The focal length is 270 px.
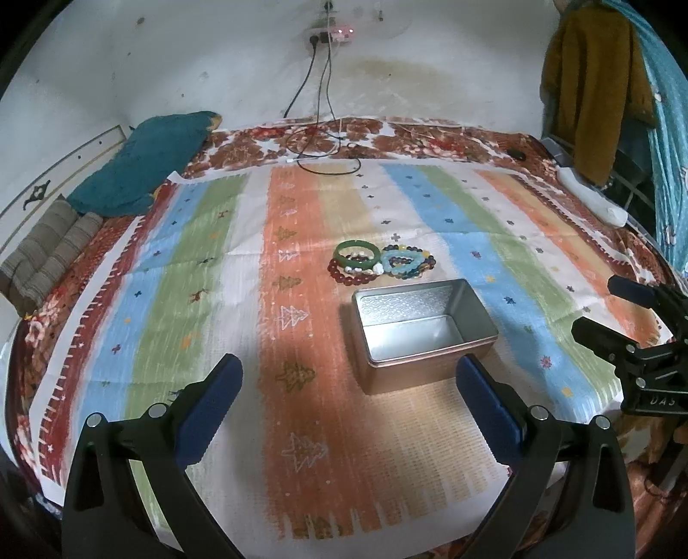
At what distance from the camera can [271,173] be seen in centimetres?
65.9

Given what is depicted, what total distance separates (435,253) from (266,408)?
351 millimetres

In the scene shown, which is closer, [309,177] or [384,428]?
[384,428]

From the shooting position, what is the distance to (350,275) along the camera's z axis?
0.395m

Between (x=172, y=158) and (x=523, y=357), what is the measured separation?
1.012m

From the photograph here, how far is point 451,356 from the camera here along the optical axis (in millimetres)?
234

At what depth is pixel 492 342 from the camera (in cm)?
23.7

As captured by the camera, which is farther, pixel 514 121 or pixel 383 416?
pixel 514 121

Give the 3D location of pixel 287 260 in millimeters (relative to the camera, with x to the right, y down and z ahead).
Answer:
(-96, -36, 406)

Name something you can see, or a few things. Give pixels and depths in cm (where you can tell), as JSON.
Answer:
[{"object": "dark red bead bracelet", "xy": [349, 279]}, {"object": "green bangle", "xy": [358, 252]}, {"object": "floral sheet", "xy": [387, 138], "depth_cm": 87.6}, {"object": "striped cloth", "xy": [194, 275], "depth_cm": 37.6}, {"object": "folded striped blanket", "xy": [47, 254]}, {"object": "teal pillow", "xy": [146, 164], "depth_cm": 57.1}]

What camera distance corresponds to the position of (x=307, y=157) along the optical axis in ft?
2.458

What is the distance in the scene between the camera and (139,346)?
0.272 m

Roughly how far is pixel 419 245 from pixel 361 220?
4.91 inches

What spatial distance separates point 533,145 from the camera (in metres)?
0.901

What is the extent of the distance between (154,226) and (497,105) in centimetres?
144.3

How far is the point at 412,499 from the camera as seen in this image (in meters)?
0.172

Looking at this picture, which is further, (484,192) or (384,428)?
(484,192)

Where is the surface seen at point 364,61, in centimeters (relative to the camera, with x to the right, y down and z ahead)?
(6.4, -88.1, 77.1)
